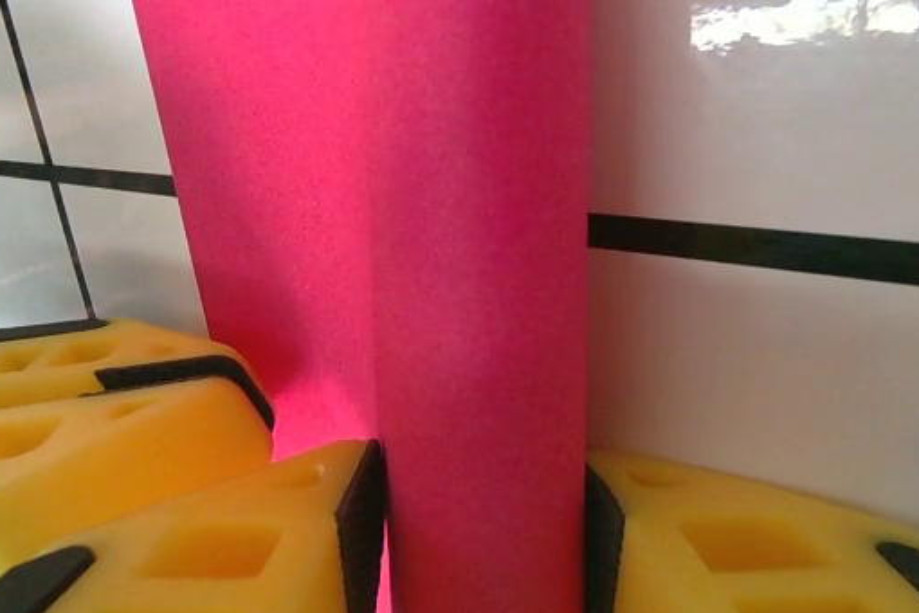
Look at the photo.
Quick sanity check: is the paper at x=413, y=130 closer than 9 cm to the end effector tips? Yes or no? Yes.
